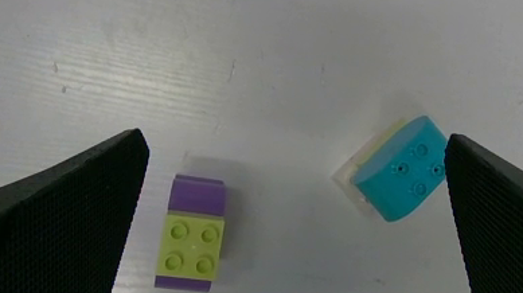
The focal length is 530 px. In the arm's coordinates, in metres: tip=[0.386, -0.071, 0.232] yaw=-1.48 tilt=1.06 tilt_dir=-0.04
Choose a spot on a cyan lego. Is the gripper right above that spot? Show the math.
Cyan lego: at (404, 171)
Where the gripper would land: (235, 155)
Gap right in the image ≈ 0.093 m
Gap up in the image ≈ -0.009 m
Image right, in the arm's axes = (cos(yaw), sin(yaw)) = (cos(-1.48), sin(-1.48)) = (0.091, -0.996)
Image up, in the arm's axes = (-sin(yaw), cos(yaw)) = (0.996, 0.091)
Move = gap right · image right + gap up · image up = 0.093 · (0.091, -0.996) + (-0.009) · (0.996, 0.091) = (-0.001, -0.093) m
Target = tip + move = (0.386, -0.071) + (-0.001, -0.093) = (0.385, -0.164) m
Distance to move = √((-0.001)² + (-0.093)²) = 0.093 m
Lined up (within 0.02 m)? 0.093 ≥ 0.02, so no
